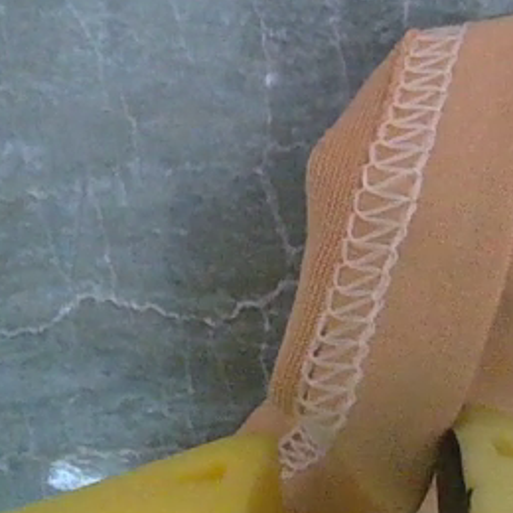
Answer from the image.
(1) If a spotlight crossed the photo starting at the right edge, would it light the stitched hem after or before lighting the centre?
(a) before (b) after
Solution: (a)
(2) Which half of the photo would you search to find the stitched hem, left or right?
(a) right (b) left
Solution: (a)
